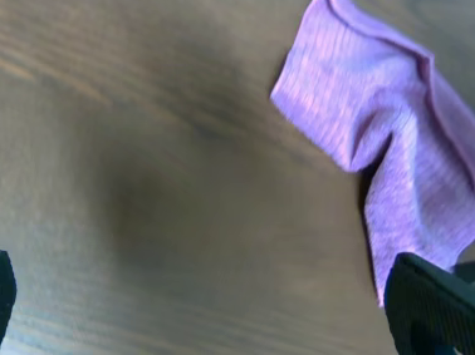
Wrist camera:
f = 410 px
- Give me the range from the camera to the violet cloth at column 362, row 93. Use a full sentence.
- Measured from the camera, the violet cloth at column 362, row 93 is 398 millimetres away.
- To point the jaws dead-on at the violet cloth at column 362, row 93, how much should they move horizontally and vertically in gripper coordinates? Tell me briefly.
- Move the gripper 162 millimetres right and 71 millimetres down.
